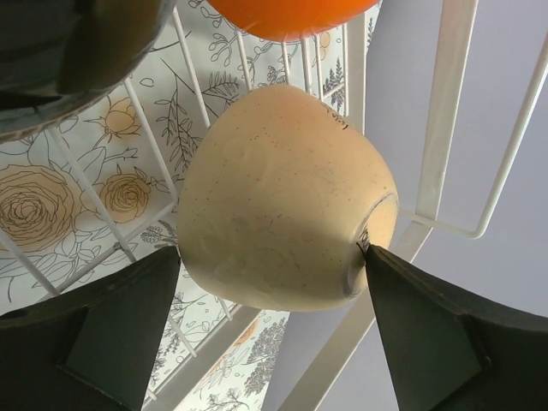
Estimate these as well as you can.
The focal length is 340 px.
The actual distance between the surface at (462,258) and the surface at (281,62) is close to 22.6 cm.
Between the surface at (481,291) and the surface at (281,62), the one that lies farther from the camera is the surface at (481,291).
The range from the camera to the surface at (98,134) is 14.8 cm.
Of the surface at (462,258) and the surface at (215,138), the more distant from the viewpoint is the surface at (462,258).
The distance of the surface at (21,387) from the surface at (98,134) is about 11.3 cm.
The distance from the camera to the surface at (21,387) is 6.1 cm.
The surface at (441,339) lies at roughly 8.0 cm from the camera.
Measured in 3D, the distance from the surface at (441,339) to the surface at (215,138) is 9.7 cm.
